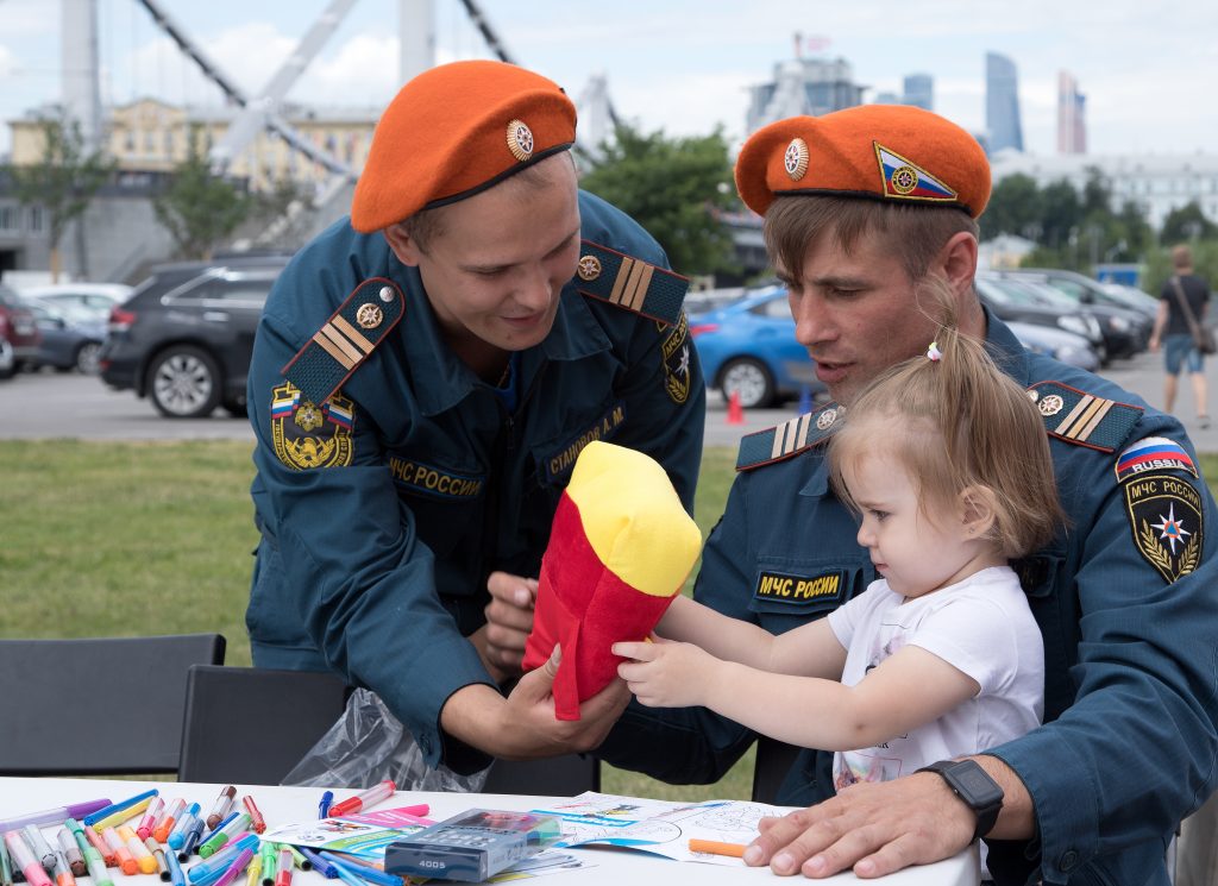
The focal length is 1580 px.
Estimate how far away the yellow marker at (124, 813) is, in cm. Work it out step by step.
Edges: (95, 830), (158, 796)
Actual span across the view ≈ 8.3 cm
Span in the image = √((158 − 95)² + (830 − 796)²) = 72 px
Distance = focal length × actual span ÷ span in the image = 1580 × 8.3 ÷ 72 = 182.1 cm
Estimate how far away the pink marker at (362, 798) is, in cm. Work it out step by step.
Edges: (329, 817), (396, 785)
Actual span across the view ≈ 9.0 cm
Span in the image = √((396 − 329)² + (817 − 785)²) = 74 px
Distance = focal length × actual span ÷ span in the image = 1580 × 9.0 ÷ 74 = 192.2 cm
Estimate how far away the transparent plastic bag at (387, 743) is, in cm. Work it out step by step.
Edges: (289, 771), (487, 777)
Actual span across the view ≈ 31.6 cm
Span in the image = √((487 − 289)² + (777 − 771)²) = 198 px
Distance = focal length × actual span ÷ span in the image = 1580 × 31.6 ÷ 198 = 252.2 cm
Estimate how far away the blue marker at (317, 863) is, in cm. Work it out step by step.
Edges: (296, 849), (338, 877)
Actual span across the view ≈ 5.4 cm
Span in the image = √((338 − 296)² + (877 − 849)²) = 50 px
Distance = focal length × actual span ÷ span in the image = 1580 × 5.4 ÷ 50 = 170.6 cm
